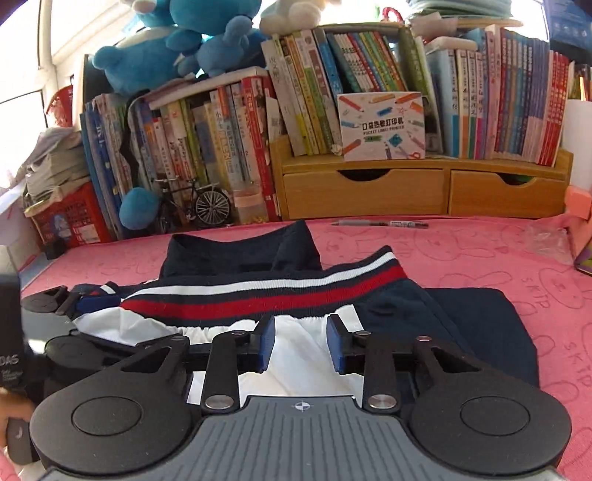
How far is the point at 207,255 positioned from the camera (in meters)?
0.306

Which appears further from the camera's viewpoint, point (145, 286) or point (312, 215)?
point (312, 215)

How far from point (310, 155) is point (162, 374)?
0.417 m

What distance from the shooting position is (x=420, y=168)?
34.9 cm

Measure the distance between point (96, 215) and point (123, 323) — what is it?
376mm

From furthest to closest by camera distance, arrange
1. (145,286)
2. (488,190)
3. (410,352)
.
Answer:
(488,190), (145,286), (410,352)

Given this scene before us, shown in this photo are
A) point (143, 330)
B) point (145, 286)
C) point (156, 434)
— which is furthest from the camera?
point (145, 286)

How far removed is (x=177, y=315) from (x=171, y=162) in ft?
1.056

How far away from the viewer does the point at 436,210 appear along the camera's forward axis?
371 mm

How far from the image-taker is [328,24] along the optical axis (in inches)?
12.49

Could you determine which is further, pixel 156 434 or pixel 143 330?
pixel 143 330

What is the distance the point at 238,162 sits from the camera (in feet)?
1.392

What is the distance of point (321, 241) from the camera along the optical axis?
0.361m

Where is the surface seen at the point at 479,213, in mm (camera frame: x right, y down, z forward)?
(266, -63, 353)

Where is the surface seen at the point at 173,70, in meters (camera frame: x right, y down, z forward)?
(-0.215, -0.309, 0.351)

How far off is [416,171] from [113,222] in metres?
0.546

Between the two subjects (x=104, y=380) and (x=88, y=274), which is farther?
(x=88, y=274)

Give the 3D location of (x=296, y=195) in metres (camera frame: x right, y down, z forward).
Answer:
(-0.009, -0.086, 0.398)

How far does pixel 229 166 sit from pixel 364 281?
0.327 m

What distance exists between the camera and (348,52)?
1.109ft

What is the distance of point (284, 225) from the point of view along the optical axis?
413 mm

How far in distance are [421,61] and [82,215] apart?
69.0 centimetres

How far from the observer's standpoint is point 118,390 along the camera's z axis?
0.168ft
